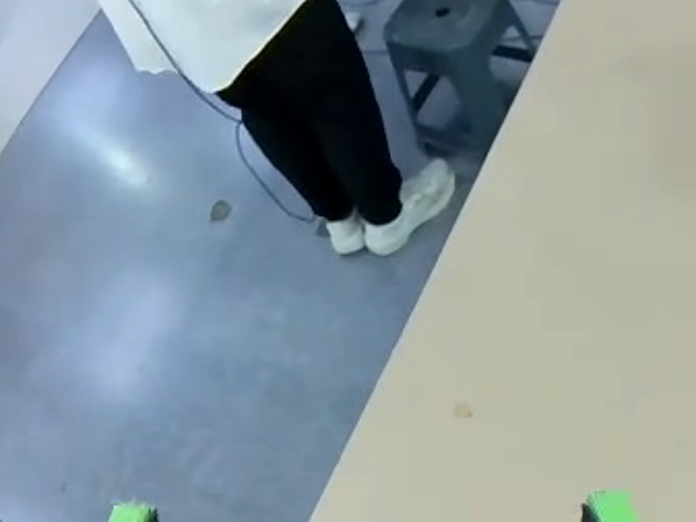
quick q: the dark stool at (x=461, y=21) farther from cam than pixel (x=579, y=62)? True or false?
true

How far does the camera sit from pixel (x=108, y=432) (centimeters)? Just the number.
210

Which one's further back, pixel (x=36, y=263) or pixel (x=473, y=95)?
pixel (x=36, y=263)

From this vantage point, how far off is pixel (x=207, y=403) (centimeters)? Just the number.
200

